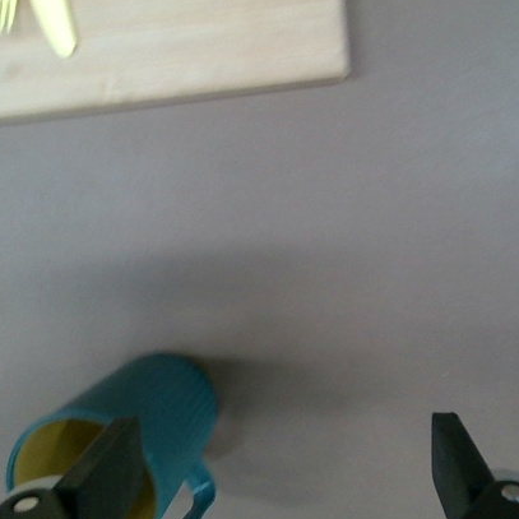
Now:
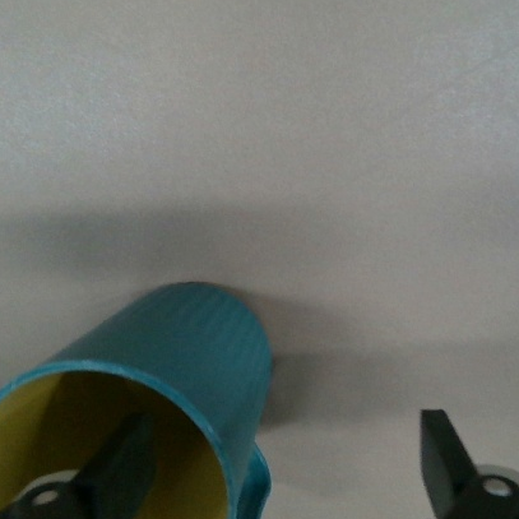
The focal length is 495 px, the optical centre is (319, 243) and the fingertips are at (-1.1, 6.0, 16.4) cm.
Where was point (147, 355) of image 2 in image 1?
[122, 407]
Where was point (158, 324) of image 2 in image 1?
[136, 385]
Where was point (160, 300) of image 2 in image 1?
[143, 366]
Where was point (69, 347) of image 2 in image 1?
[73, 400]
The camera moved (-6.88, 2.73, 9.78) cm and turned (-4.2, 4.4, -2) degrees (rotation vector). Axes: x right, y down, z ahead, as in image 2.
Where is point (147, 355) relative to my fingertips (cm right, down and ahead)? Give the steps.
Match in image 1: (122, 407)
Lens distortion: small
Corrected for the turn = (122, 407) rotated by (4.2, -4.4, 2) degrees = (76, 365)
Parallax in x = 76 - 147 = -71 px
Pixels from centre = 76 - 319 = -243 px
Depth = (focal length * move right - pixels from centre * move ahead) / parallax = (495 * (-6.88) - (-243) * 9.78) / (-71) = (-3405.6 - (-2376.54)) / (-71) = -1029.06 / (-71) = 14.5 cm
Right of the camera = (x - centre x) * depth / focal length = (147 - 319) * 14.5 / 495 = -5.0 cm
Down from the camera = (y - centre y) * depth / focal length = (355 - 243) * 14.5 / 495 = 3.3 cm
Offset = (right, down, depth) - fingertips = (-5.0, 3.3, 14.5) - (-1.1, 6.0, 16.4) = (-3.9, -2.7, -1.9) cm
Would closing now pinch that exact spot? no
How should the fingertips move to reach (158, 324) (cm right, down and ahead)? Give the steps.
Match in image 1: (136, 385)
Lens distortion: small
Corrected for the turn = (136, 385) rotated by (4.2, -4.4, 2) degrees = (91, 343)
Parallax in x = 91 - 158 = -67 px
Pixels from centre = 91 - 319 = -228 px
Depth = (focal length * move right - pixels from centre * move ahead) / parallax = (495 * (-6.88) - (-228) * 9.78) / (-67) = (-3405.6 - (-2229.84)) / (-67) = -1175.76 / (-67) = 17.5 cm
Right of the camera = (x - centre x) * depth / focal length = (158 - 319) * 17.5 / 495 = -5.7 cm
Down from the camera = (y - centre y) * depth / focal length = (324 - 243) * 17.5 / 495 = 2.9 cm
Offset = (right, down, depth) - fingertips = (-5.7, 2.9, 17.5) - (-1.1, 6.0, 16.4) = (-4.6, -3.1, 1.1) cm
Would closing now pinch that exact spot? no
